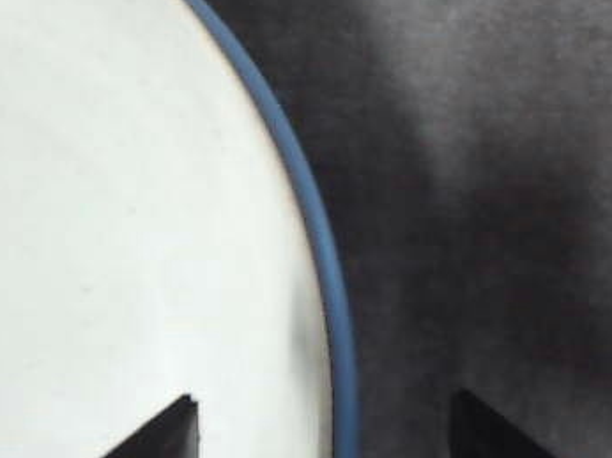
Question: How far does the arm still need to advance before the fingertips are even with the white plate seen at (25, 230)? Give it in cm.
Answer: Roughly 5.3 cm ahead of the tips.

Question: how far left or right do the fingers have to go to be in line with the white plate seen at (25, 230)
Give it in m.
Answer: Around 0.063 m to the left.

